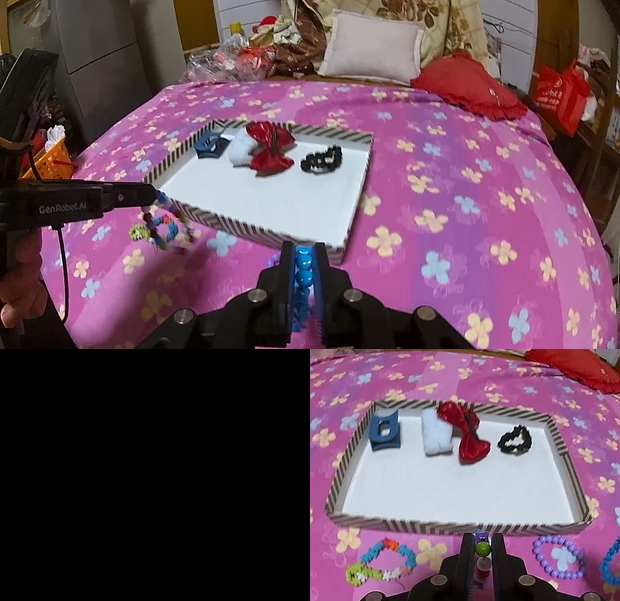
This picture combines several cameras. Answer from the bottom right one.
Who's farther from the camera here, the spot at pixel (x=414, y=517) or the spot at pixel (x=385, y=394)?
the spot at pixel (x=385, y=394)
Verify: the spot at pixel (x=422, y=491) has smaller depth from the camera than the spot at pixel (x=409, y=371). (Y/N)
Y
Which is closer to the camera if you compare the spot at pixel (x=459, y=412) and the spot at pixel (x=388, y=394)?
the spot at pixel (x=459, y=412)
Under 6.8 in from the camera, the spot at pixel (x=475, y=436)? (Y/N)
N
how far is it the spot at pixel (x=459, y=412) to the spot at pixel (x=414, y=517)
~6.8 in
